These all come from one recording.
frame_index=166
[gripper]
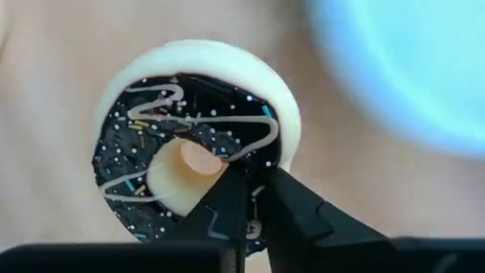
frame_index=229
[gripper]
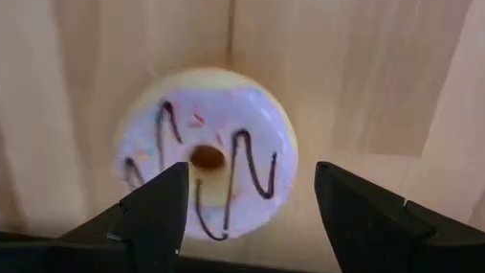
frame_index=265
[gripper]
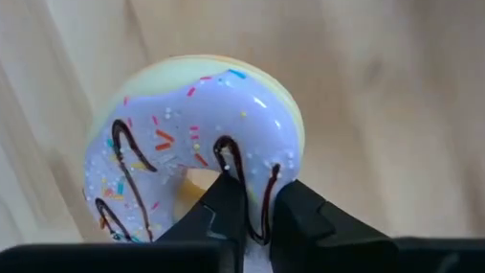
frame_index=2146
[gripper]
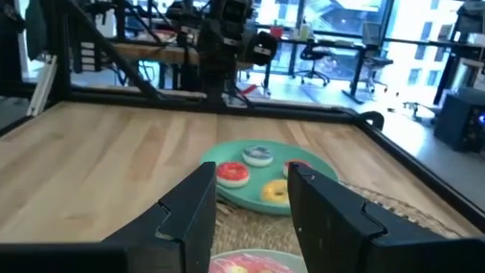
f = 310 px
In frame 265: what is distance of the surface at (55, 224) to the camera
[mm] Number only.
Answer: 204
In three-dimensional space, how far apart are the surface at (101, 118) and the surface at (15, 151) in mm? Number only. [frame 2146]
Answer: 192
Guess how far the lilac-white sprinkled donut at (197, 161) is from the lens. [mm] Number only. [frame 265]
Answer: 94
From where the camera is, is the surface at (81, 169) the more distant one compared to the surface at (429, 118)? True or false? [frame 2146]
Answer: False.
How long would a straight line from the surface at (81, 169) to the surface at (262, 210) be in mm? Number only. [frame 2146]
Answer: 274
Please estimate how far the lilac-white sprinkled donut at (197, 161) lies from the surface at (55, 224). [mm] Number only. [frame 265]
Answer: 165
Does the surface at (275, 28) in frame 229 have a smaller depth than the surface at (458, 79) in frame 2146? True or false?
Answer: True.
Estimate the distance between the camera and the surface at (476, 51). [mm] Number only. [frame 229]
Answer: 132
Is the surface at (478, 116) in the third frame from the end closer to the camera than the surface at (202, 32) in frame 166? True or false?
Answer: True.
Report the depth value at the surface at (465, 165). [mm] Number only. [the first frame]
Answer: 190
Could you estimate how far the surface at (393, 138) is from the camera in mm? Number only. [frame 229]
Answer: 152
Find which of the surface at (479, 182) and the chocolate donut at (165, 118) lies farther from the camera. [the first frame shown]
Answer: surface at (479, 182)
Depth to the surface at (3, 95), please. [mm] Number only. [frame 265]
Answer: 186
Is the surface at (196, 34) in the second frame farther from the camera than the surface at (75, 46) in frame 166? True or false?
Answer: False.
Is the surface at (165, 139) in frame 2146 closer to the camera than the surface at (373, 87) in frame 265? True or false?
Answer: False.
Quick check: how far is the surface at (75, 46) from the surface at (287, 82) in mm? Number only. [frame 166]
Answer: 136
